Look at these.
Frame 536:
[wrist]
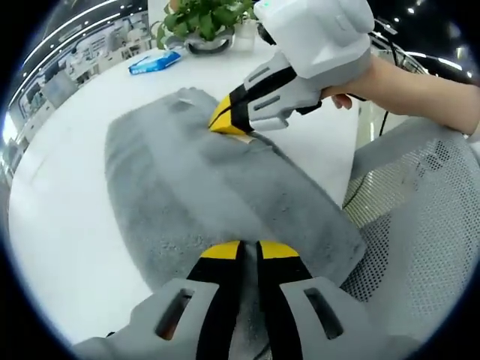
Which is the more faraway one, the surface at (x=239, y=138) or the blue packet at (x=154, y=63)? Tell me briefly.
The blue packet at (x=154, y=63), by depth.
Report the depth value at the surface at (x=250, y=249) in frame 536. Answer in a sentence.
The depth is 4.5 inches.
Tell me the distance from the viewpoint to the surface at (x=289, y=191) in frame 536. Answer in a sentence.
It's 5.6 inches away.
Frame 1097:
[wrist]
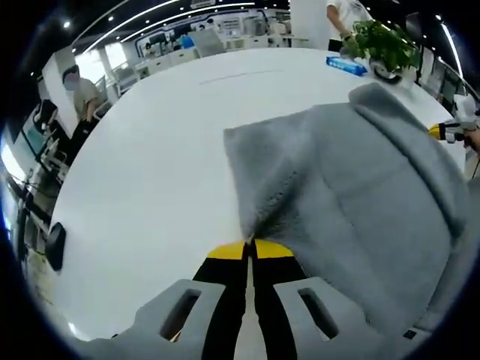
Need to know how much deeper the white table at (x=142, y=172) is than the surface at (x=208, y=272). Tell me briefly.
By about 4.8 inches.
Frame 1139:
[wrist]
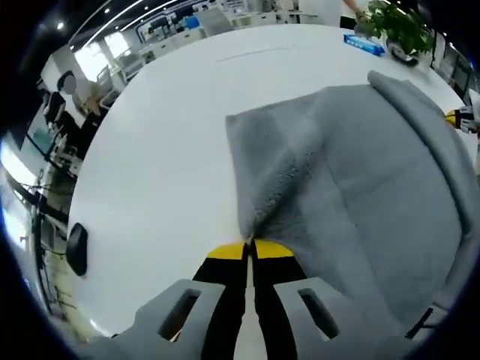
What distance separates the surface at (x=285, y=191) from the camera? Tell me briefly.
Maybe 5.5 inches.
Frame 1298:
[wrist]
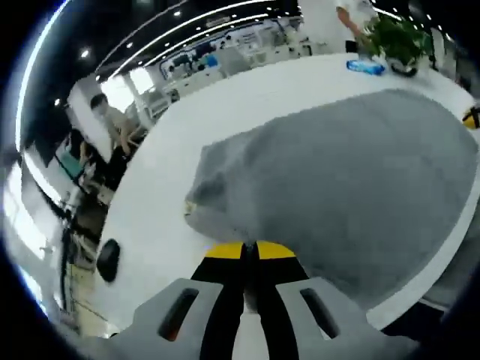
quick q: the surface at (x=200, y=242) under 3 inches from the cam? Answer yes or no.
no
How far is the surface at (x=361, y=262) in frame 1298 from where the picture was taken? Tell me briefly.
3.6 inches from the camera.
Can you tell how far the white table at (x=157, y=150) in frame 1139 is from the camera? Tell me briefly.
Around 8.3 inches.
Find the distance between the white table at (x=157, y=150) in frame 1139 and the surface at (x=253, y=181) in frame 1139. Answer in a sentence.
It comes to 6.2 inches.
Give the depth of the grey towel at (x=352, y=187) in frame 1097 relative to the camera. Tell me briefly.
Looks like 5.3 inches.
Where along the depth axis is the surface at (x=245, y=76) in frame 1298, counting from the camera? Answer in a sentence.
The camera is 30.5 inches from the surface at (x=245, y=76) in frame 1298.
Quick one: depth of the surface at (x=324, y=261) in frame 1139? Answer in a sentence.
Its depth is about 4.1 inches.
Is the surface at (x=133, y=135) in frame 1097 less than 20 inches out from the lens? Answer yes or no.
yes
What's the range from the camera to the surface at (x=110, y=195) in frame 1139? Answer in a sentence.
The surface at (x=110, y=195) in frame 1139 sits about 7.5 inches away.
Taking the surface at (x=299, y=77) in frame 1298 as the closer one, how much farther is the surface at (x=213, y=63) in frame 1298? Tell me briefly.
About 80.7 inches further away.
